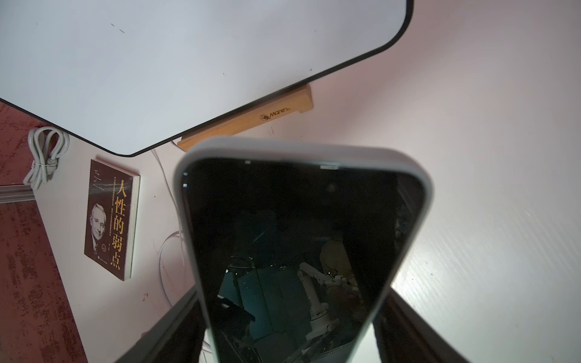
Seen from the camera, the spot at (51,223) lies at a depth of 55 cm.
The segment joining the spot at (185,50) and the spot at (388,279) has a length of 23 cm.
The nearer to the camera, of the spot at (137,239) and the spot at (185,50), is the spot at (185,50).
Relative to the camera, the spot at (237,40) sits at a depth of 18 cm.
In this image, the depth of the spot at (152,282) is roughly 41 cm.
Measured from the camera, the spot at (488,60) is 20 cm away.
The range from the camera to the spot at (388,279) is 7 cm.
